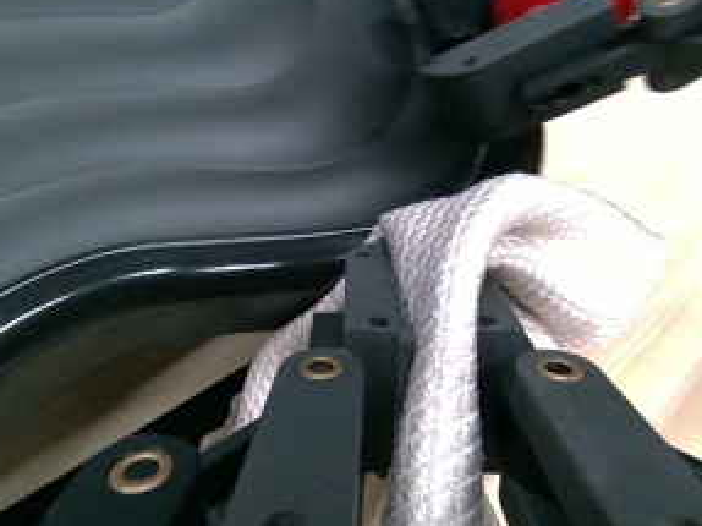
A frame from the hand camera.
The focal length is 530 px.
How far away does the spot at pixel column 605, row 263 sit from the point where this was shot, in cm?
10.3 centimeters

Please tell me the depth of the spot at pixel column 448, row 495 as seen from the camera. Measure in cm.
7.0 centimeters

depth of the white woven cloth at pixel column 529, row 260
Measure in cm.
9.8 centimeters

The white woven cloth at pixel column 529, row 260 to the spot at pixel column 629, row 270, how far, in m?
0.025 meters

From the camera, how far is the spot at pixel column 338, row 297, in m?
0.102 meters

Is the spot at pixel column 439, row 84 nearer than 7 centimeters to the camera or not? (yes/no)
no

